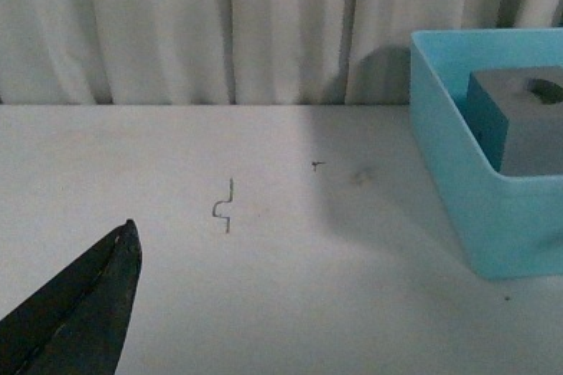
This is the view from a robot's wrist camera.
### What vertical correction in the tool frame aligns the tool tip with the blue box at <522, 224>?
Go 19.4 centimeters down.

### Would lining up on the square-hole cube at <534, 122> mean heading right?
yep

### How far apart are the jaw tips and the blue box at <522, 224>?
That's about 32.6 centimeters.

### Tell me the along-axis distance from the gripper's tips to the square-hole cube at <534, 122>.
Close to 31.9 centimeters.

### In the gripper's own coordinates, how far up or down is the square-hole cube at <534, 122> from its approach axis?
Go 17.1 centimeters down.

